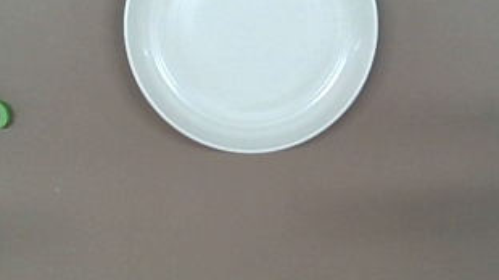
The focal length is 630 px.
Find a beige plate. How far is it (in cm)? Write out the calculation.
Location: (251, 26)
Edge pixels: (124, 26), (379, 26)
Apparent span = 379 − 124 = 255 px
Real span ≈ 19.9 cm
Distance from the camera = focal length × real span ÷ apparent span = 630 × 19.9 ÷ 255 = 49.2 cm
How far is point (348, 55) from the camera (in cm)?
49.9
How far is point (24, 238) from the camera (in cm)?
54.7
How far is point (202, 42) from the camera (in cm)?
50.8
